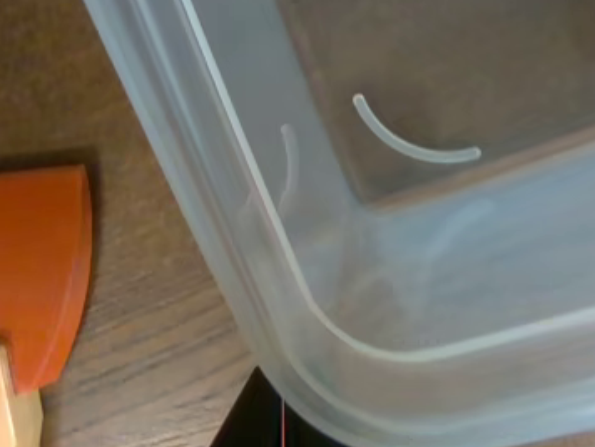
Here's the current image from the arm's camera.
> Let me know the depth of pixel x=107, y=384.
18 cm
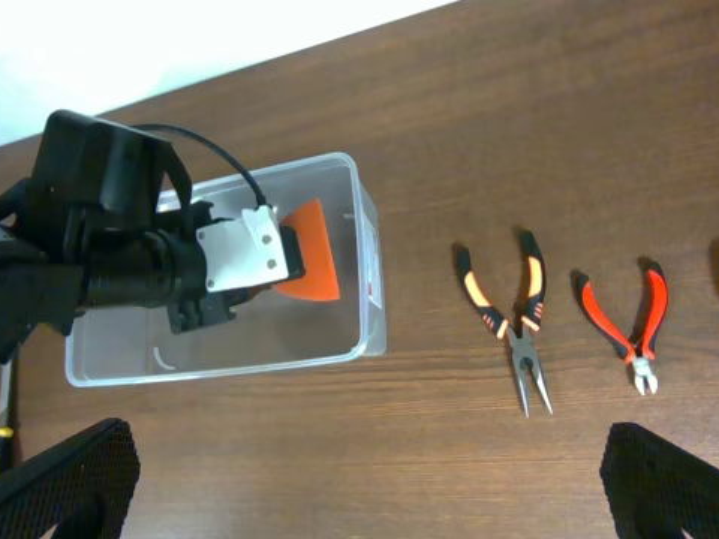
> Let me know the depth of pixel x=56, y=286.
27 cm
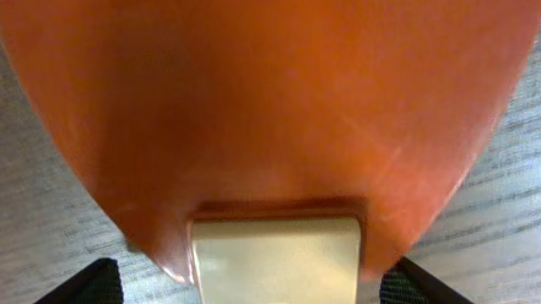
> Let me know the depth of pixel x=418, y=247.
10 cm
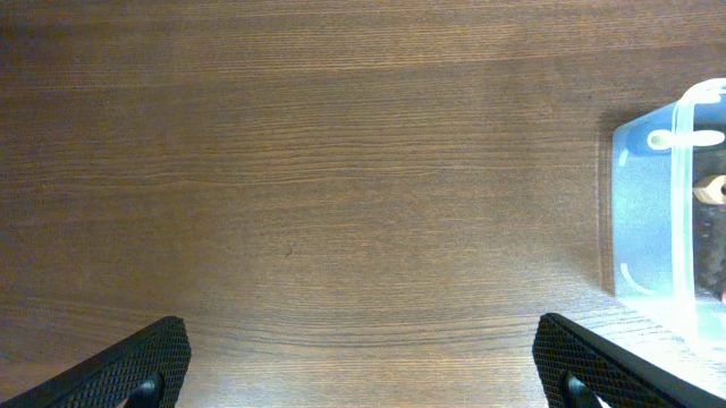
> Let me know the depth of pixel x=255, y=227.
36 cm
